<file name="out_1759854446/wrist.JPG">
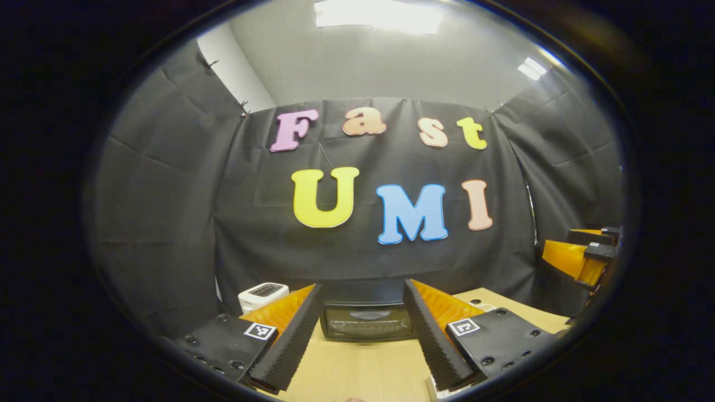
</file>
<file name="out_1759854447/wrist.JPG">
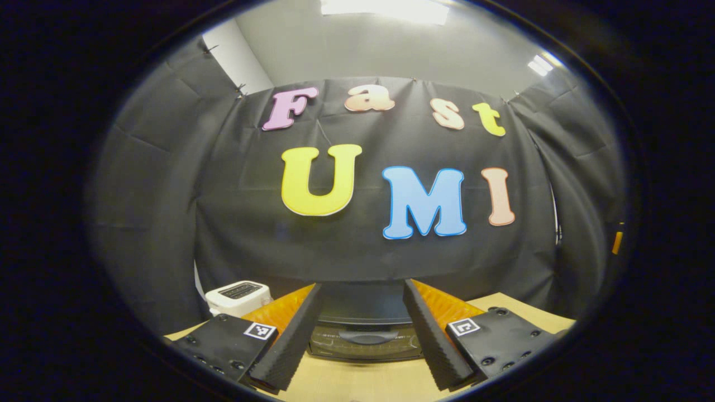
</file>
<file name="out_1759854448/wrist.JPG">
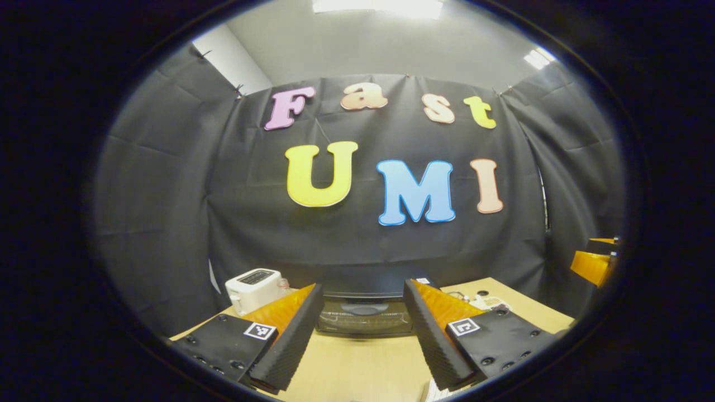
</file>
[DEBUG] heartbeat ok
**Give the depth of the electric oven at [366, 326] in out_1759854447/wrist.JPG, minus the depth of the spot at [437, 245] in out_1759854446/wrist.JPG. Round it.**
-55 cm

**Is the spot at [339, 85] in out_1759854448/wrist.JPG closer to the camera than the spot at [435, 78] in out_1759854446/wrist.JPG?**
yes

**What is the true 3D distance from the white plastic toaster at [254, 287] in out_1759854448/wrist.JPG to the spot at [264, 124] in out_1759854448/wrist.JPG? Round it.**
about 97 cm

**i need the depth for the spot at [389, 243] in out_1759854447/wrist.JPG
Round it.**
about 66 cm

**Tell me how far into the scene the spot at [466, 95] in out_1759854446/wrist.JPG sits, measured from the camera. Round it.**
about 152 cm

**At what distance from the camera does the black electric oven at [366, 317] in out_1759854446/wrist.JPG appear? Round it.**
about 44 cm

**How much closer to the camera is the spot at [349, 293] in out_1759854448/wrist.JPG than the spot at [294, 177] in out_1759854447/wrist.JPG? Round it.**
32 cm

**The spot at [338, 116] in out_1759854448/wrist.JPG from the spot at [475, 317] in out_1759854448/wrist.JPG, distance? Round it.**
about 102 cm

